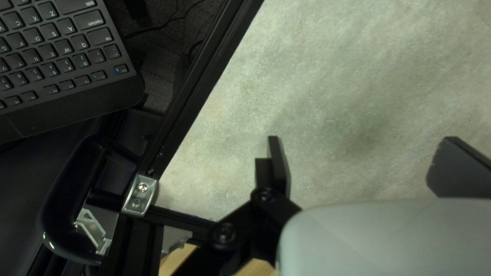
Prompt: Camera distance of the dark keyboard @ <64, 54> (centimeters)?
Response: It's roughly 31.6 centimeters from the lens.

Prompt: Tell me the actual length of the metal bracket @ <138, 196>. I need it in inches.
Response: Somewhere around 1.3 inches.

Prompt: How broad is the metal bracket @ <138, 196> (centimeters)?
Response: Roughly 2.0 centimeters.

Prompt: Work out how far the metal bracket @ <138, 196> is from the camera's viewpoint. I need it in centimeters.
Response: 23.9 centimeters from the camera.

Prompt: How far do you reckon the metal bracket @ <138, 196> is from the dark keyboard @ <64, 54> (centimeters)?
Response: Just about 20.5 centimeters.

